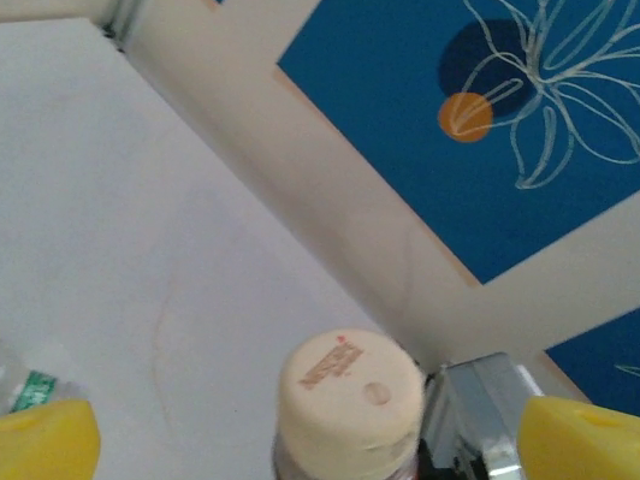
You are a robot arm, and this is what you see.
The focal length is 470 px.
Find the depth of point 43,163. A rough figure will do. Answer: That's 48 centimetres.
How far from point 43,163 is point 202,4? A rough figure will do. Answer: ~33 centimetres
Camera distance of point 87,12? A rough figure will do. Answer: Around 66 centimetres.
Estimate depth: point 379,171. A rough figure will do. Answer: It's 65 centimetres away.
